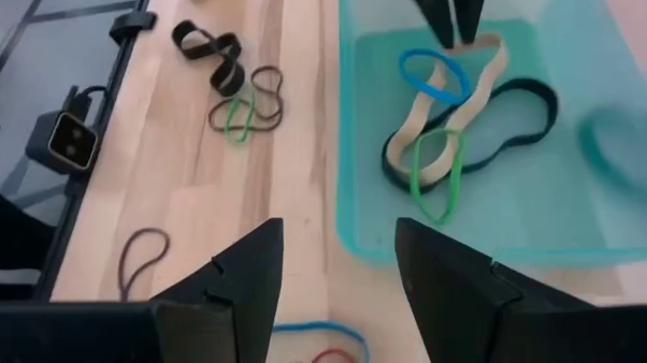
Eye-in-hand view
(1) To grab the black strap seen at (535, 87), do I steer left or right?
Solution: right
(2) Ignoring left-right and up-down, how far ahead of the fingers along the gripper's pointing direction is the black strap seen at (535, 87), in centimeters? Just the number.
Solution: 19.5
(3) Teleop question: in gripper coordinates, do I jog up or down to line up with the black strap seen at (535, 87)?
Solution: up
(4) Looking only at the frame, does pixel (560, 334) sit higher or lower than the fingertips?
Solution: lower
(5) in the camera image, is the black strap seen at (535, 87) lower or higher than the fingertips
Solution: higher
